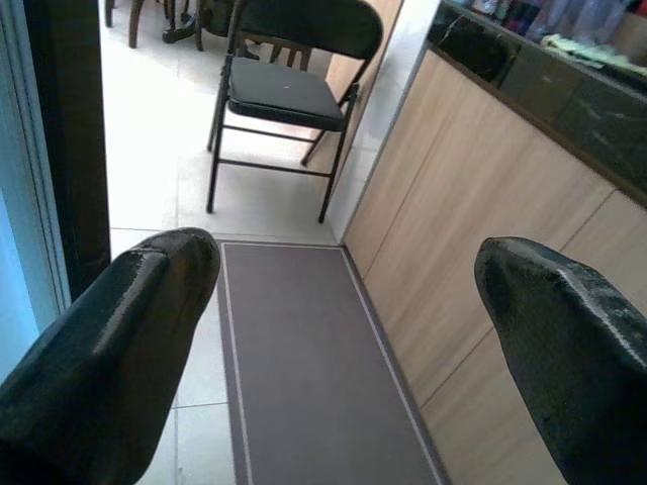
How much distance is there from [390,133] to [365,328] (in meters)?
0.587

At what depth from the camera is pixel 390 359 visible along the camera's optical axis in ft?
3.702

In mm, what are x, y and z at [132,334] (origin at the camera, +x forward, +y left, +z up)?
(61, 29, -15)

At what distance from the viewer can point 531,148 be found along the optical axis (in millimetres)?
790

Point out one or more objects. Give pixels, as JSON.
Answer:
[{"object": "black folding chair", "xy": [284, 91]}, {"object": "grey floor mat", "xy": [304, 375]}]

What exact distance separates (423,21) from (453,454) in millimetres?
1095

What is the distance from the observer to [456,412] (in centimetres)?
92.7

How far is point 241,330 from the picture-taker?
104.1 cm

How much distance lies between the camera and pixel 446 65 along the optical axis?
3.363ft

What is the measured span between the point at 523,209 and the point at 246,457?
75.0cm

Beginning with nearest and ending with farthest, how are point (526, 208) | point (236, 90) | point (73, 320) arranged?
point (73, 320)
point (526, 208)
point (236, 90)

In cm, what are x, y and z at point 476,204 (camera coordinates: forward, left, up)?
(90.8, -33.8, 7.4)

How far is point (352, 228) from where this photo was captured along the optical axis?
1.427 metres

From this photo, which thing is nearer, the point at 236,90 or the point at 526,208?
the point at 526,208

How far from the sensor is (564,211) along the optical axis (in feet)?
2.359

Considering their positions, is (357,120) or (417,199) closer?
(417,199)

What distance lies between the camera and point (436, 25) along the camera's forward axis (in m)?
1.069

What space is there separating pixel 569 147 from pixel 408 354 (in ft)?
2.094
